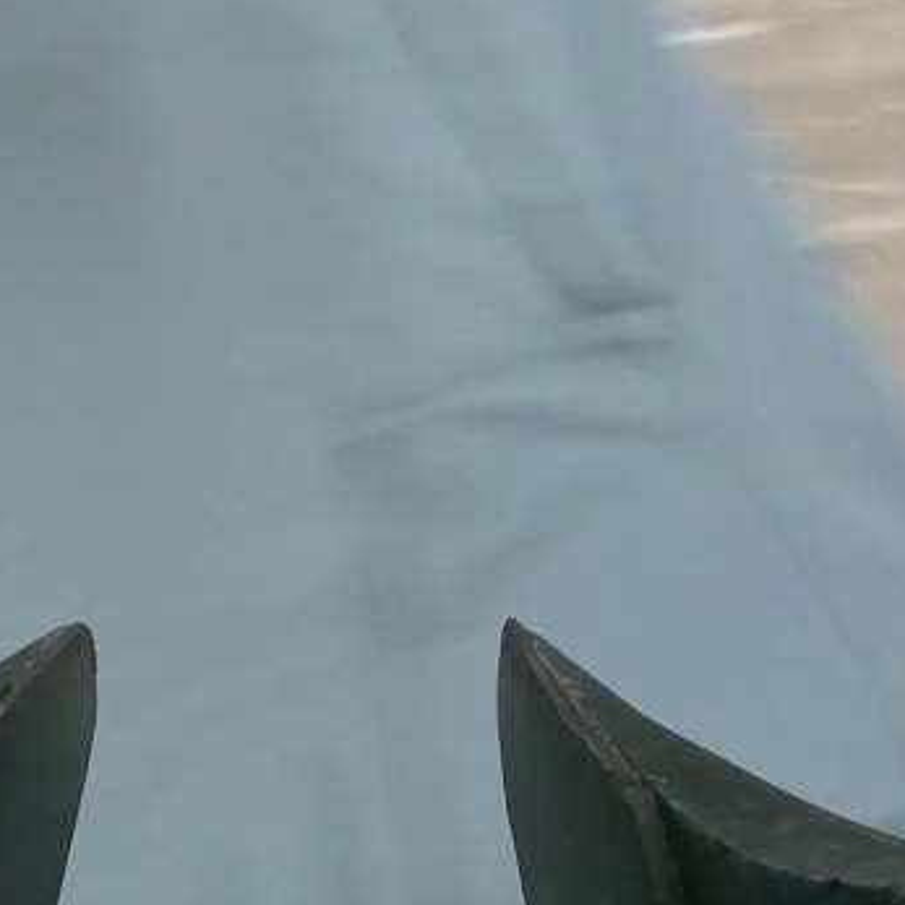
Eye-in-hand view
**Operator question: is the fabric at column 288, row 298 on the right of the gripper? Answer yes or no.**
no

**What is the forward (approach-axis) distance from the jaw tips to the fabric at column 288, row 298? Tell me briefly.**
8.5 in ahead.

